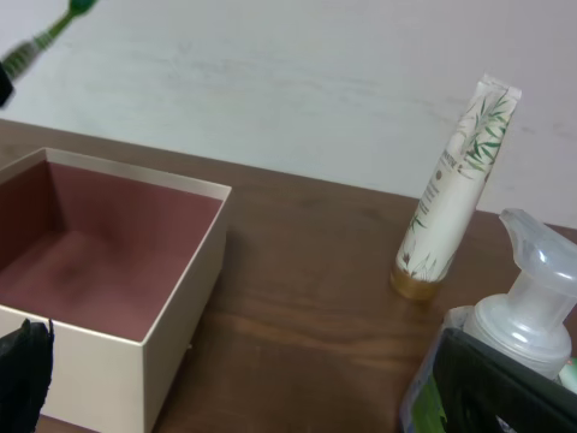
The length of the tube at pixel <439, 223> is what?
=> 20.4 cm
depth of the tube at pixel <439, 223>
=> 33.5 cm
